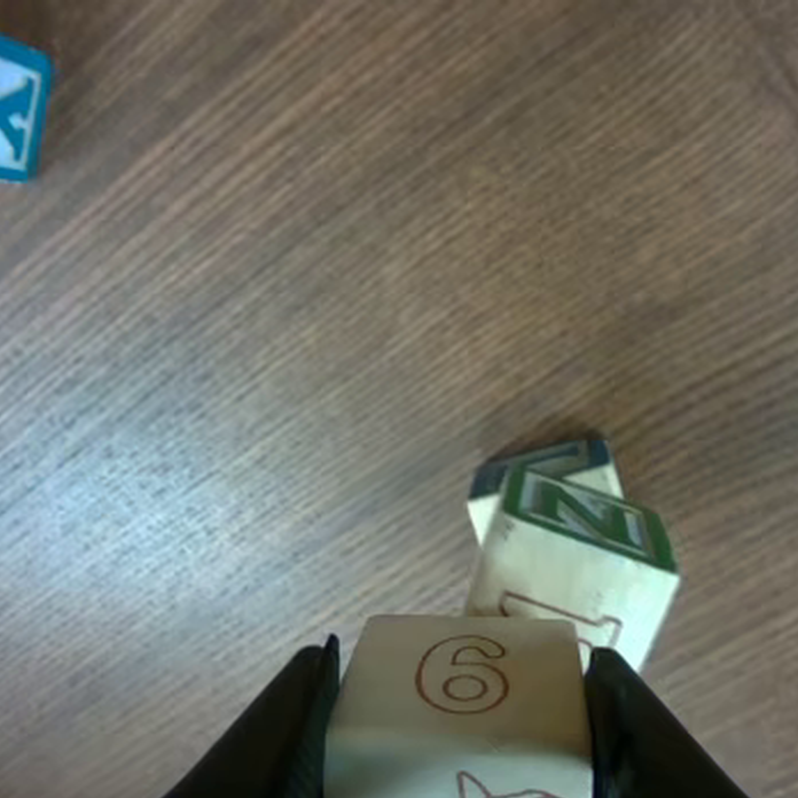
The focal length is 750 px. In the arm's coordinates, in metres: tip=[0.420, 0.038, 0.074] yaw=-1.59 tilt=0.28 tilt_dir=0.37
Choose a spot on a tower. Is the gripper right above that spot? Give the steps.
Tower: pixel (574, 572)
Spot straight below the gripper: (459, 683)
Error right in the image ≈ 0.015 m
Error up in the image ≈ 0.006 m
Image right, in the arm's axes = (cos(yaw), sin(yaw)) = (cos(-1.59), sin(-1.59)) = (-0.019, -1.000)
Image up, in the arm's axes = (-sin(yaw), cos(yaw)) = (1.000, -0.019)
Move = error right · image right + error up · image up = 0.015 · (-0.019, -1.000) + 0.006 · (1.000, -0.019) = (0.006, -0.015) m
Target = tip + move = (0.420, 0.038) + (0.006, -0.015) = (0.426, 0.023) m
Length of the move = √(0.006² + (-0.015)²) = 0.016 m
Lined up (within 0.02 m)? 0.016 < 0.02, so yes
